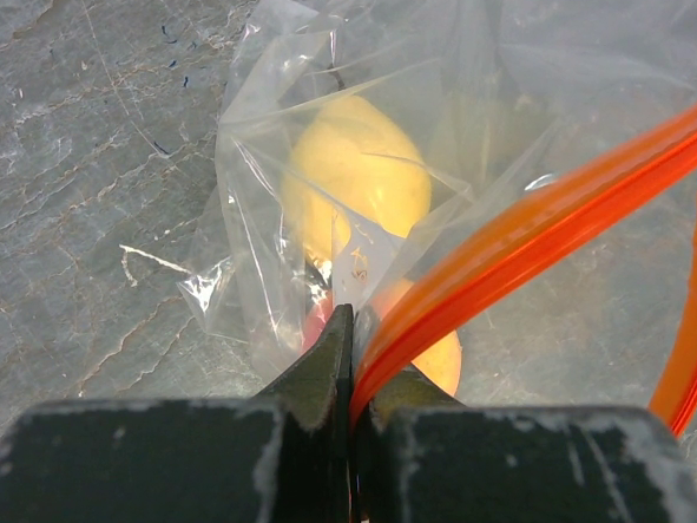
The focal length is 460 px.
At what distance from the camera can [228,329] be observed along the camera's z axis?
26.6 centimetres

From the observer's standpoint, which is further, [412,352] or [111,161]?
[111,161]

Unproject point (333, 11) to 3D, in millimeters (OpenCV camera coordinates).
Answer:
(-9, -153, 278)

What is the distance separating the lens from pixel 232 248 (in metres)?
0.268

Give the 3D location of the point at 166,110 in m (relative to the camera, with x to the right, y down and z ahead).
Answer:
(-0.107, -0.089, 0.272)

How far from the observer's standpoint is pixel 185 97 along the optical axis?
0.273 metres

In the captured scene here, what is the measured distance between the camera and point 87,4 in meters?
0.275

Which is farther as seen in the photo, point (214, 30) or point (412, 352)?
point (214, 30)

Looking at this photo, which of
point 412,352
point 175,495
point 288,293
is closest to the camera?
point 175,495

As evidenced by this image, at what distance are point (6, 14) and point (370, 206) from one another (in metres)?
0.244

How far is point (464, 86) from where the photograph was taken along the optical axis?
27.7cm

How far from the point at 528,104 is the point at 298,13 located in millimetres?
151

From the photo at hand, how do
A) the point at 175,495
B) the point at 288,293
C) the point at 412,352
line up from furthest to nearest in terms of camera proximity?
the point at 288,293, the point at 412,352, the point at 175,495

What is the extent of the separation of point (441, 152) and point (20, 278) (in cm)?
25.5

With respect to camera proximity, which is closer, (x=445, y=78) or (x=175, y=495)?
(x=175, y=495)

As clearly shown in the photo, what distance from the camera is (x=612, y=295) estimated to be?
27.2cm

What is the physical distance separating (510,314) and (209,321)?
0.175 metres

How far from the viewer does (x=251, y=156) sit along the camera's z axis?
0.881ft

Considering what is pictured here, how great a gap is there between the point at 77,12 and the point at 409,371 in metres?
0.305

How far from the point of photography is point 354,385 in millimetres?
87

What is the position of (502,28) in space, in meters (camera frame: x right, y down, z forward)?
(0.096, -0.144, 0.279)

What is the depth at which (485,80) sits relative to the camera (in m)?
0.277

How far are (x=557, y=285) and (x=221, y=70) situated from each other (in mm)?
238
